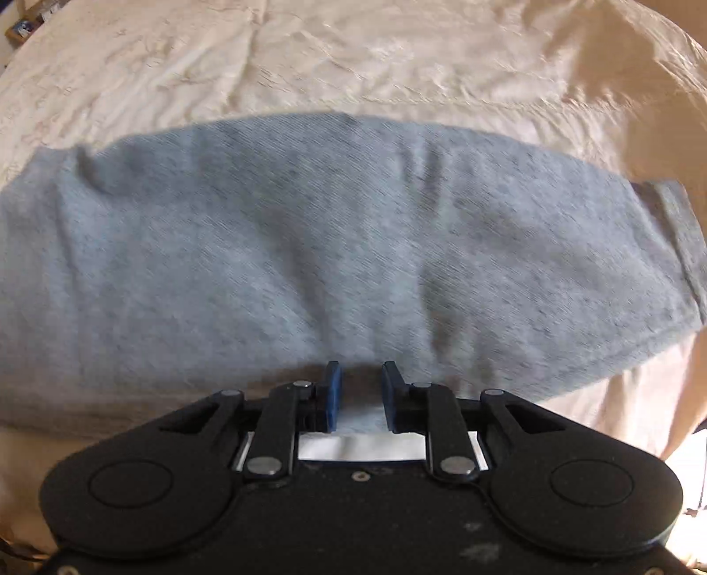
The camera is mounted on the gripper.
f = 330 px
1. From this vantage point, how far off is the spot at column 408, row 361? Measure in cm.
approx. 14.9 centimeters
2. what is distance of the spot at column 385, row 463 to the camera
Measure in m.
approx. 0.059 meters
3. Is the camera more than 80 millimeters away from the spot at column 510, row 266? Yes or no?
yes
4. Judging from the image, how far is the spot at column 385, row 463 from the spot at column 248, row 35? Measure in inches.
approx. 13.9 inches
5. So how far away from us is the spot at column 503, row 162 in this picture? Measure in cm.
approx. 20.1 centimeters
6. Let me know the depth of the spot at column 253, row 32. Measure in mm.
approx. 235 millimeters
